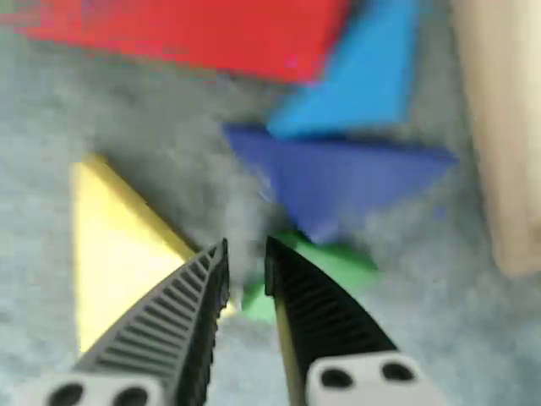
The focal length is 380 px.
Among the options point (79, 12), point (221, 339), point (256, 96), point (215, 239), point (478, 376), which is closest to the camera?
point (79, 12)

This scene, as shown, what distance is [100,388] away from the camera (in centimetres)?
6.8

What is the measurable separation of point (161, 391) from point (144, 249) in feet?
0.192

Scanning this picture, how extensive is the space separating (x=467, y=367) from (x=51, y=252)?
193mm

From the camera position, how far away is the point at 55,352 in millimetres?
149

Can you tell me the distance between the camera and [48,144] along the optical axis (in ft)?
0.361

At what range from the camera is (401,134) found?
121 millimetres

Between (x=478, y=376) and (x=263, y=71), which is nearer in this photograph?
(x=263, y=71)

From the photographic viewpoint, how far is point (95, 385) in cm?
6.9

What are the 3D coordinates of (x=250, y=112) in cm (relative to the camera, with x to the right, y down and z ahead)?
(-0.6, -2.7, 11.2)

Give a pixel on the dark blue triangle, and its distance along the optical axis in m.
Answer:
(354, 172), 0.115 m

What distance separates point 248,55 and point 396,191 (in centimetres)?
6.1

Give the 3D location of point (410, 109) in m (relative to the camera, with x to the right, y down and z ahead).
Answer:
(0.043, -0.029, 0.117)

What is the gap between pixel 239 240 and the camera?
134 mm

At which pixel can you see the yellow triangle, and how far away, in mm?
[117, 254], 122 mm

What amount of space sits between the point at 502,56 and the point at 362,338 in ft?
0.292

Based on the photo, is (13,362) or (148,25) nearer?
(148,25)

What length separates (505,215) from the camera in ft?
0.438

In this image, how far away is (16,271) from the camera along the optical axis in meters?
0.130
